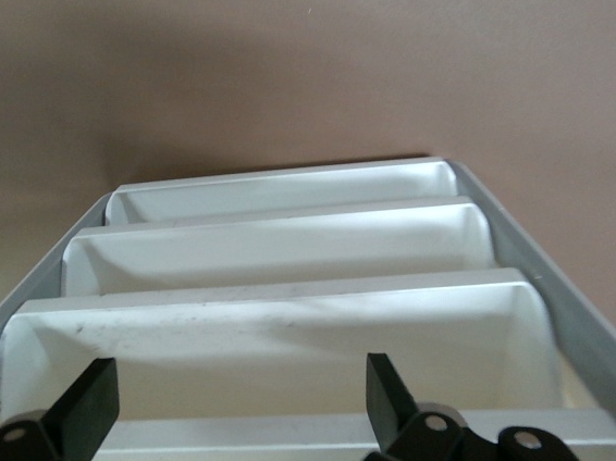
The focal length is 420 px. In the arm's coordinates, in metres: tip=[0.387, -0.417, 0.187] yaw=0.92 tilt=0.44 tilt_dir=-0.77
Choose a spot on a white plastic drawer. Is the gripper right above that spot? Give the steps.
White plastic drawer: at (242, 194)
Spot straight below the gripper: (253, 291)
Error right in the picture ≈ -0.021 m
Error up in the picture ≈ -0.019 m (measured parallel to the ground, though from here the point appears above the landing spot)
Picture right, in the arm's axes = (cos(yaw), sin(yaw)) = (cos(0.92), sin(0.92)) = (0.606, 0.796)
Picture up, in the arm's axes = (-sin(yaw), cos(yaw)) = (-0.796, 0.606)
Move = error right * picture right + error up * picture up = -0.021 * (0.606, 0.796) + (-0.019) * (-0.796, 0.606) = (0.002, -0.028) m
New position = tip + move = (0.387, -0.417) + (0.002, -0.028) = (0.389, -0.445) m
Distance to move = sqrt(0.002^2 + (-0.028)^2) = 0.028 m
Lined up (within 0.02 m)? 0.028 >= 0.02, so no
